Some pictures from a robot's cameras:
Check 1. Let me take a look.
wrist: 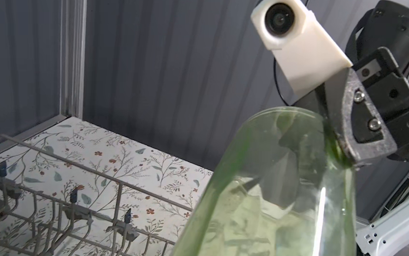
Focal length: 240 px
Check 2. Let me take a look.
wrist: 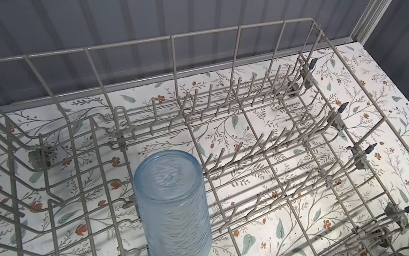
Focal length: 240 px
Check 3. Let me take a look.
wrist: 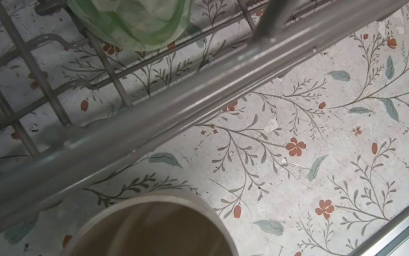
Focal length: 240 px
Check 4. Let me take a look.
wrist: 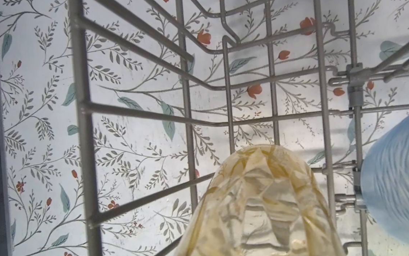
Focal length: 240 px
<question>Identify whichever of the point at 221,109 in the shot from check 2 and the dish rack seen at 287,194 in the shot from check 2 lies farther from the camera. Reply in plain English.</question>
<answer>When the point at 221,109 in the shot from check 2 and the dish rack seen at 287,194 in the shot from check 2 are compared by camera distance, the farther is the point at 221,109 in the shot from check 2.</answer>
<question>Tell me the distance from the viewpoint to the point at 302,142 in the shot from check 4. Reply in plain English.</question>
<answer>Relative to the camera, the point at 302,142 in the shot from check 4 sits at a depth of 21.6 cm.</answer>
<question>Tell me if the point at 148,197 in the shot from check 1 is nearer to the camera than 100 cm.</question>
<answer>yes</answer>
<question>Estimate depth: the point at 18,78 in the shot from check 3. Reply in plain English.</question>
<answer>Relative to the camera, the point at 18,78 in the shot from check 3 sits at a depth of 22.4 cm.</answer>
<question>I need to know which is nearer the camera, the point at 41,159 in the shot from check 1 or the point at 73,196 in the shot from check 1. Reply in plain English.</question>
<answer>Depth-wise, of the point at 41,159 in the shot from check 1 and the point at 73,196 in the shot from check 1, the nearer is the point at 73,196 in the shot from check 1.</answer>
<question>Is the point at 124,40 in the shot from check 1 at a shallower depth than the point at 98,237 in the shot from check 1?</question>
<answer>no</answer>
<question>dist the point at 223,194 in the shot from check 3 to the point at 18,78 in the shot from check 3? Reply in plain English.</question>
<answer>The point at 18,78 in the shot from check 3 lies at a distance from the point at 223,194 in the shot from check 3 of about 17.7 cm.</answer>
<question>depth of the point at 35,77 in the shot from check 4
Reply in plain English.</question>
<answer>From where the picture was taken, the point at 35,77 in the shot from check 4 is about 35.9 cm away.</answer>
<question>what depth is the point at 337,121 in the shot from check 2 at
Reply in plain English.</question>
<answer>The camera sees the point at 337,121 in the shot from check 2 at a depth of 41.4 cm.</answer>
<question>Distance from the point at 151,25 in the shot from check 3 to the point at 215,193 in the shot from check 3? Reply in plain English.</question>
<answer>The Euclidean distance from the point at 215,193 in the shot from check 3 to the point at 151,25 in the shot from check 3 measures 13.2 cm.</answer>
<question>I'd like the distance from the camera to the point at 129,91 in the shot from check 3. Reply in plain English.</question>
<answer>The point at 129,91 in the shot from check 3 has a depth from the camera of 22.2 cm.</answer>
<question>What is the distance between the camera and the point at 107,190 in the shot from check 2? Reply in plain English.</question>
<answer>The range from the camera to the point at 107,190 in the shot from check 2 is 42.8 cm.</answer>
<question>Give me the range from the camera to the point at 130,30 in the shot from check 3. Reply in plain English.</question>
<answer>From where the picture was taken, the point at 130,30 in the shot from check 3 is about 14.5 cm away.</answer>
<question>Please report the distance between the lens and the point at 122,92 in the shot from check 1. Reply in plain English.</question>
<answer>The point at 122,92 in the shot from check 1 has a depth from the camera of 76.8 cm.</answer>
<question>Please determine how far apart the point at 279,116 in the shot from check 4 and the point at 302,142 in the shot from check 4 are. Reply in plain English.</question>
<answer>As the crow flies, the point at 279,116 in the shot from check 4 to the point at 302,142 in the shot from check 4 is 3.2 cm.</answer>
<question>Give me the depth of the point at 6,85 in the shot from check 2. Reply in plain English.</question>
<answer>The camera is separated from the point at 6,85 in the shot from check 2 by 51.2 cm.</answer>
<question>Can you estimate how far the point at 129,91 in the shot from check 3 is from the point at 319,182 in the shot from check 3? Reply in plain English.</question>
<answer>A straight line from the point at 319,182 in the shot from check 3 to the point at 129,91 in the shot from check 3 would be 18.6 cm long.</answer>
